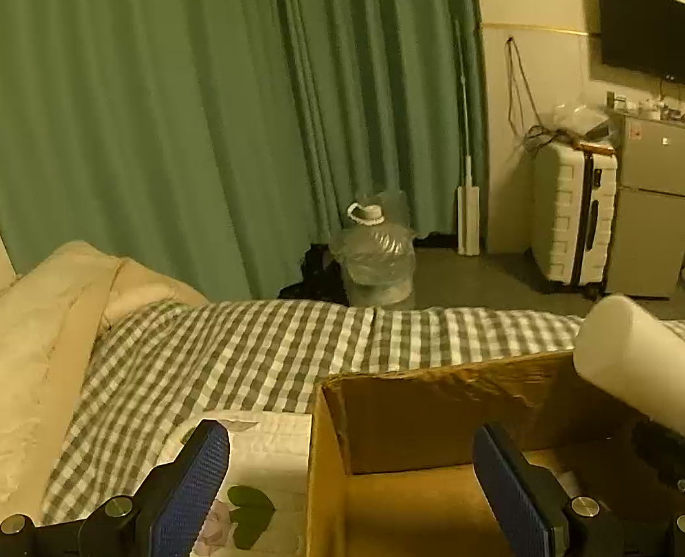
Estimate how far from the lens the green curtain at <209, 72> is. (in metres) Leave out the unit. 1.19
If I'm looking through this camera, how far away is the grey-and-white checked sheet at <260, 346> in metres? Leave out the unit. 0.37
Which is at a greater distance from the camera, the white hard-shell suitcase at <570, 219> or point <52, 477>? white hard-shell suitcase at <570, 219>
How much farther into the scene does point <226, 177> lie than point <586, 385> in metres? Leave out the unit. 1.18
